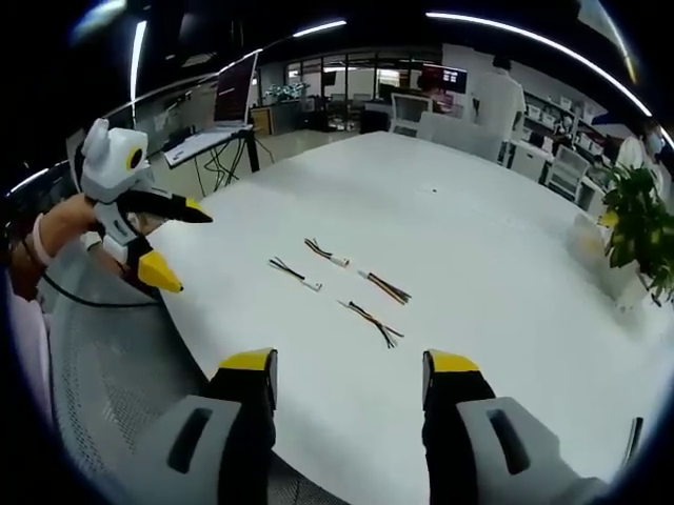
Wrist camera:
Question: Given the spot at (360, 127) and the spot at (495, 321), return the one farther from the camera.
Answer: the spot at (360, 127)

Question: Find the distance between the spot at (293, 198) and the camera.
Answer: ~483 mm

Question: Tell me by how much the spot at (288, 132) is farther from the camera than the spot at (194, 141).
Answer: ~3736 mm

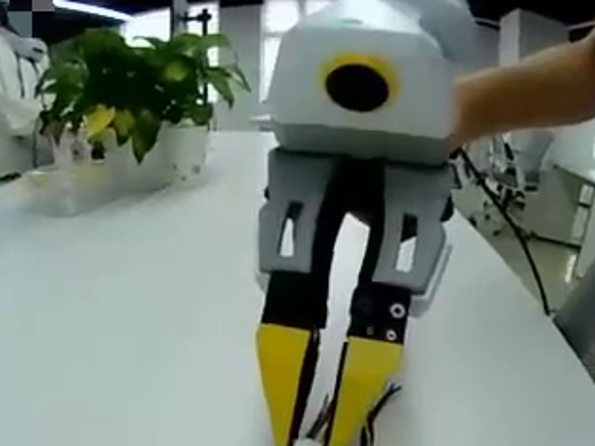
Question: Given the potted plant at (133, 95) and the spot at (437, 16), return the one farther from the camera.
Answer: the potted plant at (133, 95)

Question: Find the distance between the spot at (242, 256) and the camera.
Answer: ~404 mm

Question: Tell me by how much the spot at (254, 99) is farther from the camera than the spot at (373, 0).
Answer: ~5043 mm

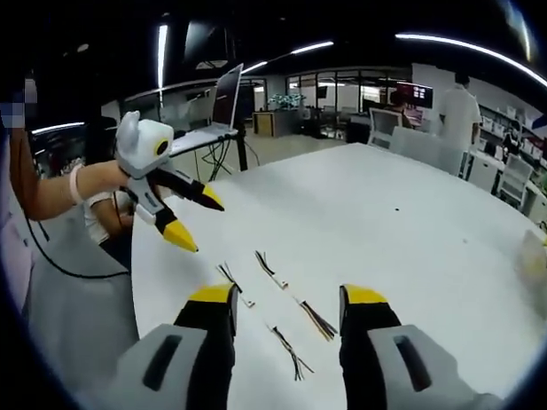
Question: Given the spot at (425, 106) and the spot at (252, 353), return the one farther from the camera.
Answer: the spot at (425, 106)

Question: Find the distance between the spot at (189, 61) and the camera.
Answer: ~3563 mm

Question: Tell me by how much the spot at (294, 57) is farther from the camera than the spot at (245, 150).
Answer: ~3614 mm

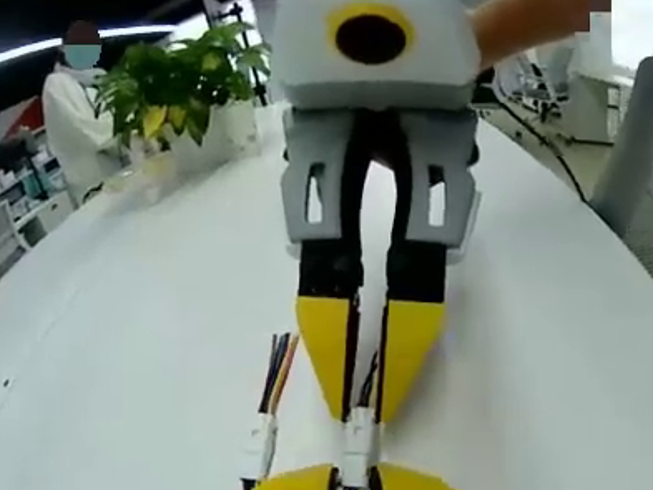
Question: Given the spot at (481, 165) and the potted plant at (171, 82), return the one farther from the camera.
Answer: the potted plant at (171, 82)

Question: Find the distance between the white table at (80, 372) and the camera.
Answer: ~224 mm

Question: Tell me by how much the spot at (196, 223) is farther from the camera than the spot at (486, 186).
Answer: ~91 mm

